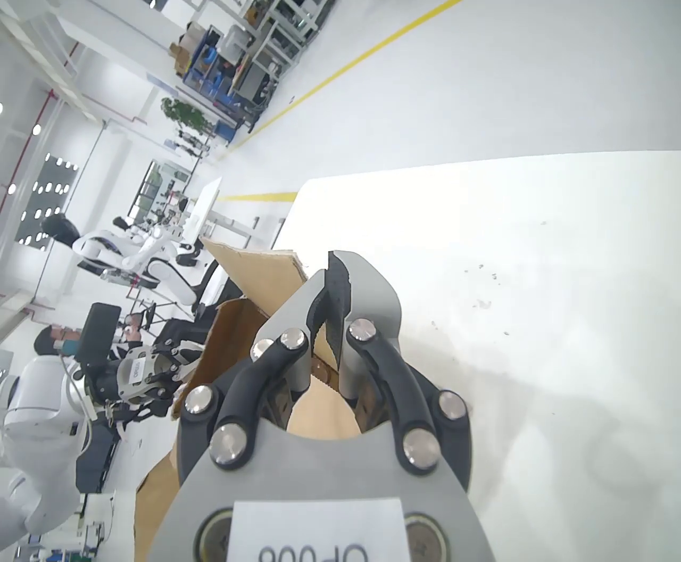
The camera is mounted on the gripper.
The distance from the camera to the spot at pixel [484, 472] comes out to 0.2 m.
The spot at pixel [575, 511] is at a depth of 0.2 m.
The depth of the spot at pixel [112, 444] is 4.1 m.
